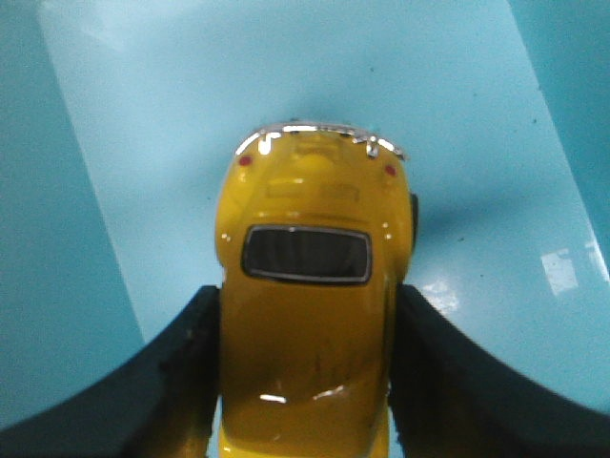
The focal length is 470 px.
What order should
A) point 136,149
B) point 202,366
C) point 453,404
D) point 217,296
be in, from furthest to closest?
point 136,149 > point 217,296 > point 202,366 > point 453,404

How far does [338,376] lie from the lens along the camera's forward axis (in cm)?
9.0

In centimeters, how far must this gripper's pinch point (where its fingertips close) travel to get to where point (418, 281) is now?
11.5

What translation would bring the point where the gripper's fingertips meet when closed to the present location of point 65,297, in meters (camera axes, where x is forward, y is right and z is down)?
(0.073, -0.095, 0.002)

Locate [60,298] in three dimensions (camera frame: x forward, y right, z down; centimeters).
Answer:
(18.6, -9.6, 3.5)

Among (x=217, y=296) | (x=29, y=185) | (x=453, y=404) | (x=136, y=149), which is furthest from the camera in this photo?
(x=136, y=149)

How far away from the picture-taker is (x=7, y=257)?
0.17 meters

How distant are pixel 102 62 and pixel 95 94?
1.6cm

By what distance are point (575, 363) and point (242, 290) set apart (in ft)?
0.60

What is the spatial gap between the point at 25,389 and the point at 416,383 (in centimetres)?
14.4

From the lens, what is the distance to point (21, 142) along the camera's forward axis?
0.627 feet

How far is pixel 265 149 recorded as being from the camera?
0.12 meters

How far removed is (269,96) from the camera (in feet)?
0.74

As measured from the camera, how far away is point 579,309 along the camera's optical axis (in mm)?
212

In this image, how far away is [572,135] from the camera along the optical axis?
20.5 centimetres

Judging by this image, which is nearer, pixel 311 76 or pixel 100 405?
pixel 100 405

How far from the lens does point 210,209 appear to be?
0.23m

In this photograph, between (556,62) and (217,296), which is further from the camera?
(556,62)

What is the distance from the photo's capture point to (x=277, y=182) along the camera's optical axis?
0.347ft

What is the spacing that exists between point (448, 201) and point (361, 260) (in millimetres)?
130

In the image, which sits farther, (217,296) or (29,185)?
(29,185)

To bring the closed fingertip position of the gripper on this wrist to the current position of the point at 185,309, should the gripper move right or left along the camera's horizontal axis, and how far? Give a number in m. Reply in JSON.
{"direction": "left", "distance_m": 0.026}

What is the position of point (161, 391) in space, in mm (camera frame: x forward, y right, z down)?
(71, -22, 27)

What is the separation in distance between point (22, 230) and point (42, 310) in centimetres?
3.1

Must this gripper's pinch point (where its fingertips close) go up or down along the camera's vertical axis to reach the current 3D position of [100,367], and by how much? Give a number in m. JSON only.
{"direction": "down", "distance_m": 0.032}

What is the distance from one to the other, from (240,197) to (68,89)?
16.7 centimetres

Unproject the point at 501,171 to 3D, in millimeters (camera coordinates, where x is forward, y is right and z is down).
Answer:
(213, 89, -17)
